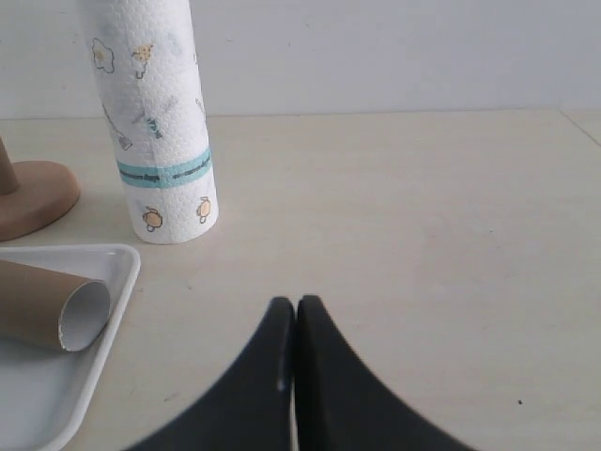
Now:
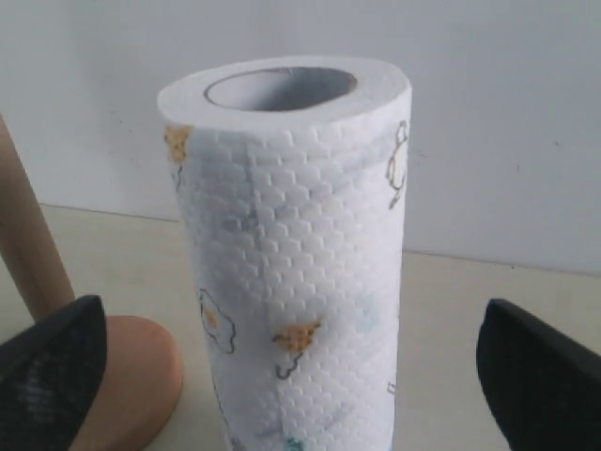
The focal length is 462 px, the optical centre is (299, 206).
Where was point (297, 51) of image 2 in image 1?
out of view
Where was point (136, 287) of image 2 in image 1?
[27, 154]
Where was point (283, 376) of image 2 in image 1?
[139, 77]
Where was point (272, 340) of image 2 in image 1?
[132, 55]
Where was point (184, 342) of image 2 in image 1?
[75, 174]
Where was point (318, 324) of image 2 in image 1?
[152, 45]
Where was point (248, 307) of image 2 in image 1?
[118, 38]
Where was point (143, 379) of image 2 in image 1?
[50, 184]
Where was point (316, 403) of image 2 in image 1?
[158, 94]
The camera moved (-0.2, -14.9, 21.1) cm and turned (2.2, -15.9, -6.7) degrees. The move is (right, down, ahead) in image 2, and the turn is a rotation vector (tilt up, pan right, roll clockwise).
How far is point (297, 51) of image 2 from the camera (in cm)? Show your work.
Match in image 1: out of view, so can't triangulate
Depth ≈ 39.2 cm
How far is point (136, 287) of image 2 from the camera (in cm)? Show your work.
Match in image 1: (27, 154)
Lens distortion: small
With the camera's turn undone = (27, 154) rotated by (-2.2, 15.9, 6.7) degrees = (185, 156)
Shift in y = 156 - 287 = -131 px
Pixels from centre = 156 - 206 = -50 px
Depth = (focal length × move down - pixels from centre × move ahead) / shift = (462 × (-14.9) - (-50) × 21.1) / (-131) = (-6883.8 - (-1055)) / (-131) = -5828.8 / (-131) = 44.5 cm
